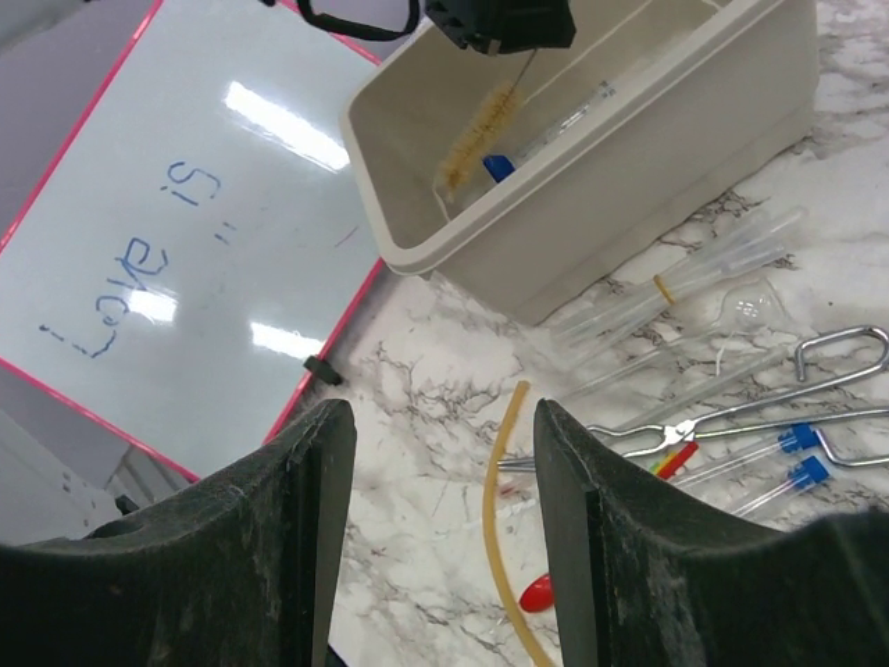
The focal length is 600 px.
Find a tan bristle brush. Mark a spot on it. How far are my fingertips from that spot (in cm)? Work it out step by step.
Where the fingertips would meet: pixel (441, 414), depth ≈ 14.9 cm
Tan bristle brush: pixel (491, 121), depth ≈ 50.8 cm
Forward = object depth - fingertip depth = 50.8 - 14.9 = 35.9 cm
Right of the fingertips ≈ 2.9 cm
Down from the fingertips ≈ -20.1 cm
Distance = √(forward² + right² + down²) = √(35.9² + 2.9² + (-20.1)²) = 41.2 cm
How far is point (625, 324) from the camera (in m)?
0.417
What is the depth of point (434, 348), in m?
0.513
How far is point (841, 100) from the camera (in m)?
0.397
